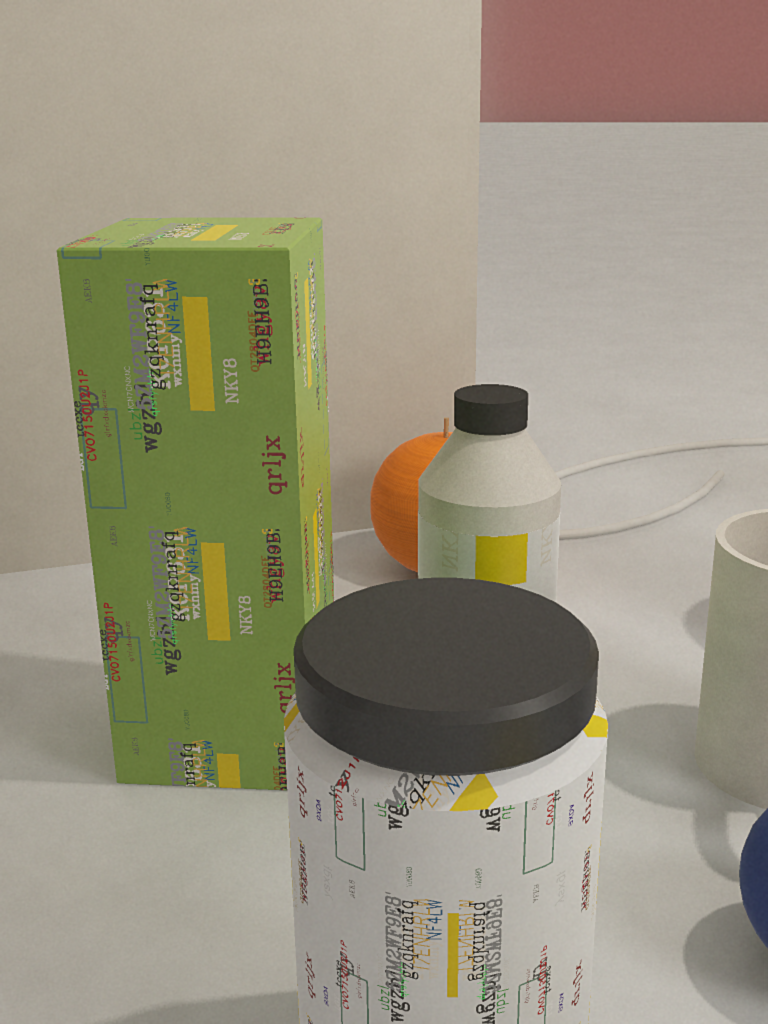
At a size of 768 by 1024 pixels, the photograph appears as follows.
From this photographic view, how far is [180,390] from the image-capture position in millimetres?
376

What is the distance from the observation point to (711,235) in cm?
172.3

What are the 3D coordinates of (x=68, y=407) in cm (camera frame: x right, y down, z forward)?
(-16.1, -5.3, 59.5)

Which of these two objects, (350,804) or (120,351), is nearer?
(350,804)

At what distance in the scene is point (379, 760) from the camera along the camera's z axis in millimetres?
236

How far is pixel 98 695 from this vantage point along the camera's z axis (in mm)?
496

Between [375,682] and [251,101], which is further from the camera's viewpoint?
[251,101]

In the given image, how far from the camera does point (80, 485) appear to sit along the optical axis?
61.1cm

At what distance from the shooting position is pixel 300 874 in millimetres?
265

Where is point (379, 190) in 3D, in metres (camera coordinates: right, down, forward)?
(-0.002, -0.166, 0.602)

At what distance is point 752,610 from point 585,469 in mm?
362

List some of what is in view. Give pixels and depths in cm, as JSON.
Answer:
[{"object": "jar", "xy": [445, 806], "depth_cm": 23.4}]

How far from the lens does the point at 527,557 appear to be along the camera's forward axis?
469mm

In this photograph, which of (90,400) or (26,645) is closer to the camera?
(90,400)

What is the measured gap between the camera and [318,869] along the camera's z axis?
0.255 m

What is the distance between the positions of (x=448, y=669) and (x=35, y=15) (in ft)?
1.378

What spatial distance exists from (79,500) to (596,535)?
282mm

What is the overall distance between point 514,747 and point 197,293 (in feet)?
0.634
